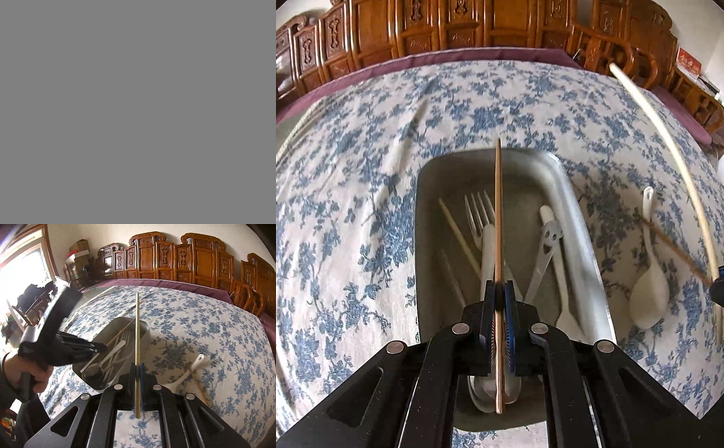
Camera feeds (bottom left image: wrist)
[INFO] more distant of the pale chopstick at 137,327 / the point at 191,266: The point at 191,266
[INFO] depth at the point at 117,252: 46.2 in
[INFO] distant one of the point at 156,330, the point at 71,347: The point at 156,330
[INFO] the point at 118,334 observed depth: 13.3 in
[INFO] estimated 3D distance, the point at 120,408 to the pale chopstick at 137,327: 4.5 in
